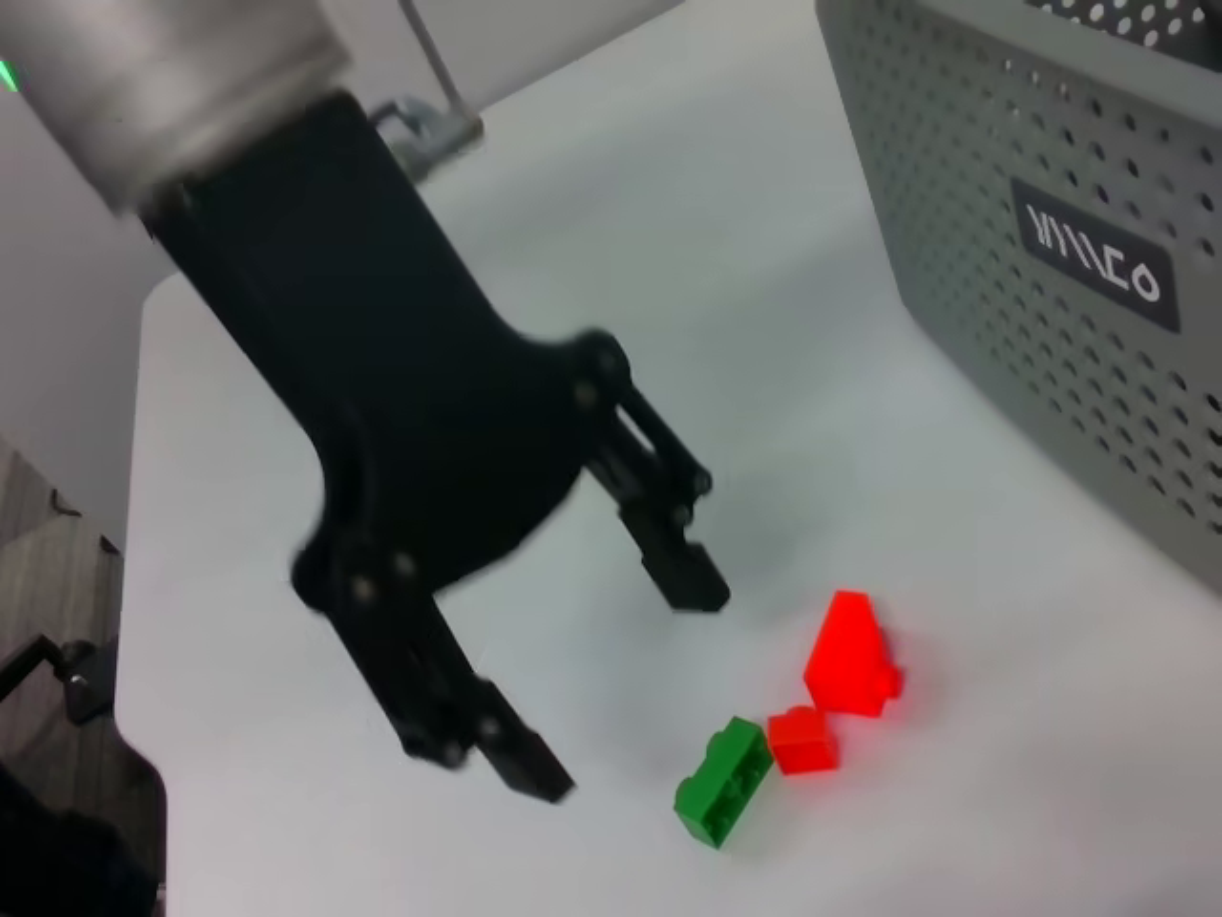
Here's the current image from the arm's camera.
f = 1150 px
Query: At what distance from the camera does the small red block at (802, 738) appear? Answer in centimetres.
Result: Somewhere near 30.1 cm.
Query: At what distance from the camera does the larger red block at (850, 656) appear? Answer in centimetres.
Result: Somewhere near 31.2 cm.
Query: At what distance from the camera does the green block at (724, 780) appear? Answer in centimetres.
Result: Somewhere near 30.1 cm.
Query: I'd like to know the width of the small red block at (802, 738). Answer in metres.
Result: 0.017 m or so.
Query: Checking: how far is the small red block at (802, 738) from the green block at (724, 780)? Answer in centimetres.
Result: It's about 2.3 cm.
